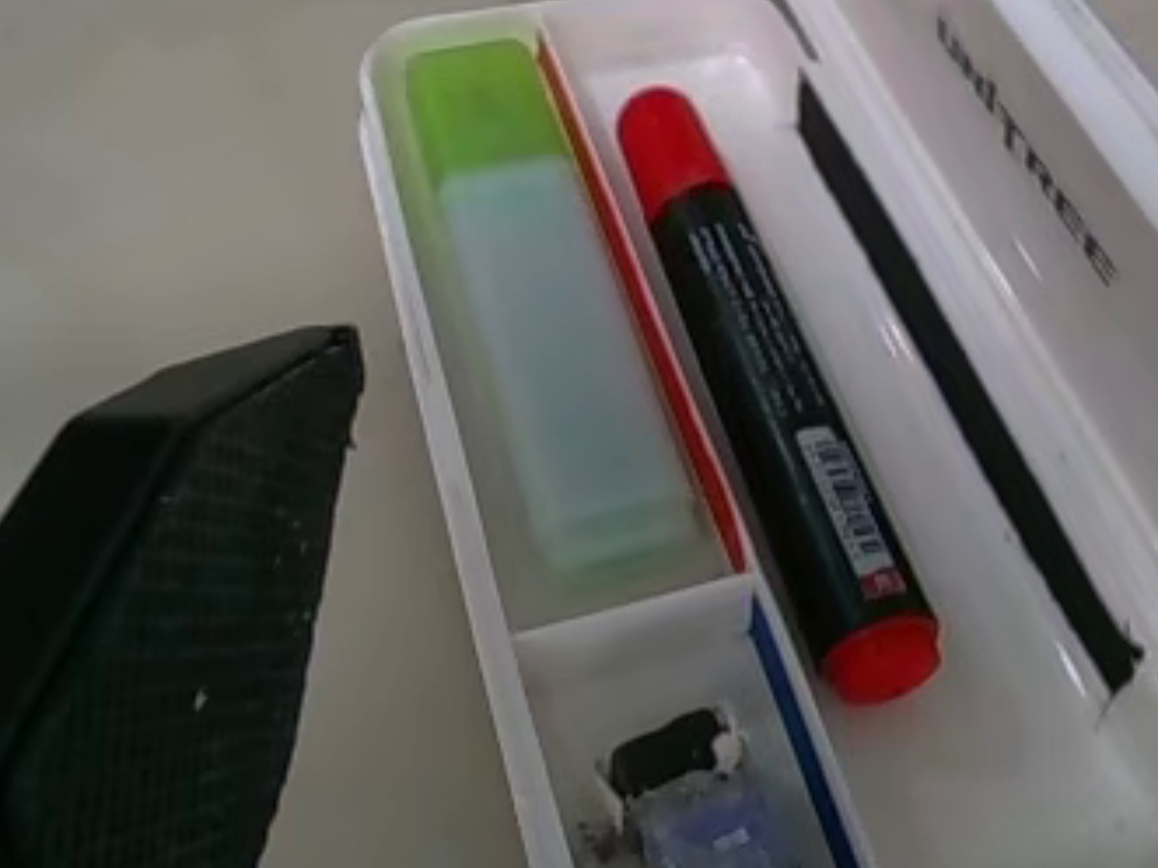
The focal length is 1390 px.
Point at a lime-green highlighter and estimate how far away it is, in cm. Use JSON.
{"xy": [606, 484], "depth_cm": 23.1}
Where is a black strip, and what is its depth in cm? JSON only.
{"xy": [1110, 649], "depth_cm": 21.5}
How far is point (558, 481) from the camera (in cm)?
23.1
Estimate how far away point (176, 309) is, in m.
0.253
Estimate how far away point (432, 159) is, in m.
0.269
